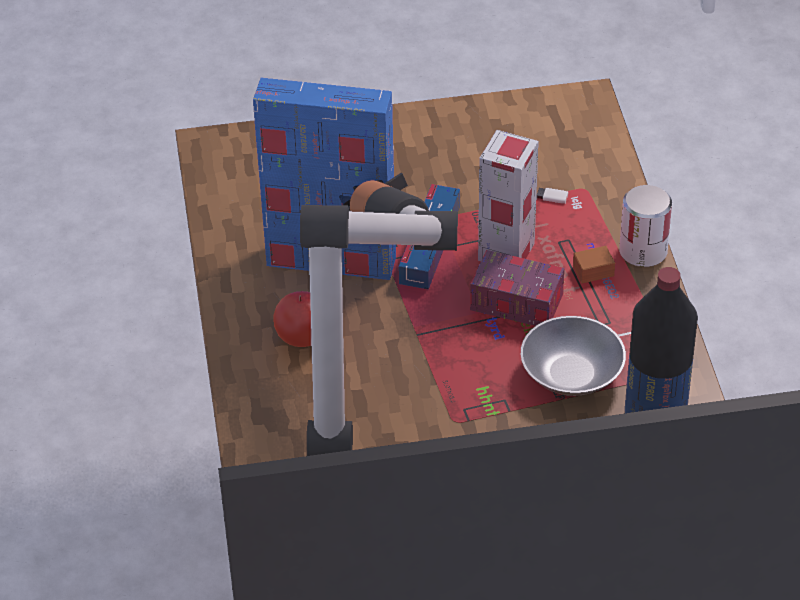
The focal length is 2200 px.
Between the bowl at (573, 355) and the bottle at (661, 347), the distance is 0.30 m.
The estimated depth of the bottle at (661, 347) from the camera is 2.96 m.
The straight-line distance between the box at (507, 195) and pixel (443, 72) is 1.65 m.
